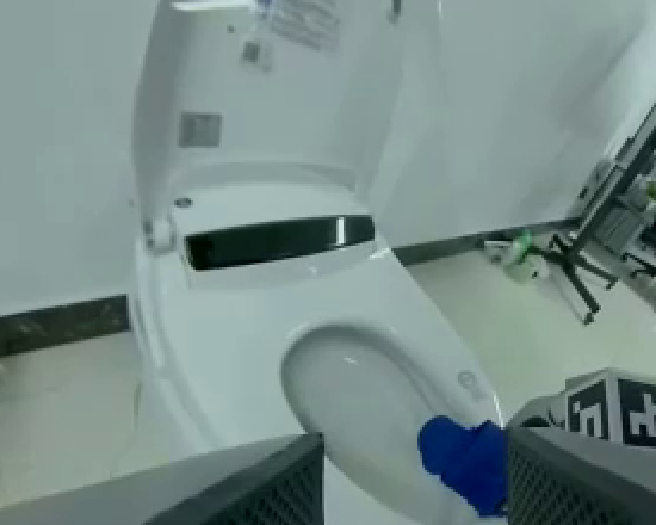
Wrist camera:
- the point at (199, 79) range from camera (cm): 40
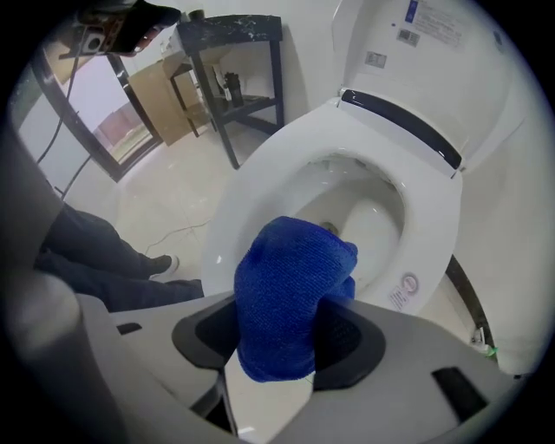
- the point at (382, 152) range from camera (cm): 22
